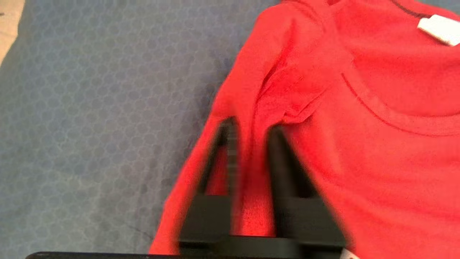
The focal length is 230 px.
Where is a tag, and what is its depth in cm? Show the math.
Pixel: (440, 26)
Edges: (437, 39), (444, 17)
Size in pixels = sqrt((444 - 437)^2 + (39 - 17)^2) = 23 px
Real size ≈ 1.6 cm
Distance from the camera = focal length * real size / size in pixels = 230 * 1.6 / 23 = 16.0 cm
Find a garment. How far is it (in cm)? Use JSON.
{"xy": [342, 75], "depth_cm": 15.6}
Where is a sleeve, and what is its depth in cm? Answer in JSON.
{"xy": [261, 53], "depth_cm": 13.5}
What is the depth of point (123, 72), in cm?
15.8
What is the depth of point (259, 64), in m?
0.135
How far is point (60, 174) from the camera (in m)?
0.149
